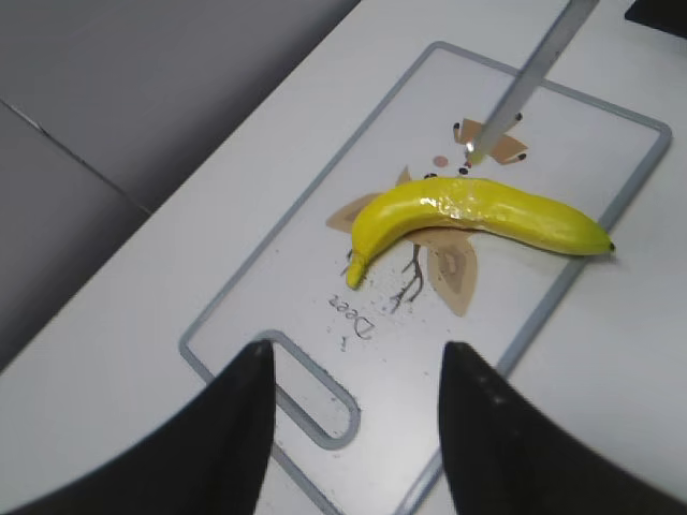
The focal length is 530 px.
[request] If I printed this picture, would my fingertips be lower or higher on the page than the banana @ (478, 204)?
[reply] lower
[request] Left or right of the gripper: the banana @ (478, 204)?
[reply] right
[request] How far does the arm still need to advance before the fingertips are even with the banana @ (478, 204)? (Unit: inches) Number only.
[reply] 11
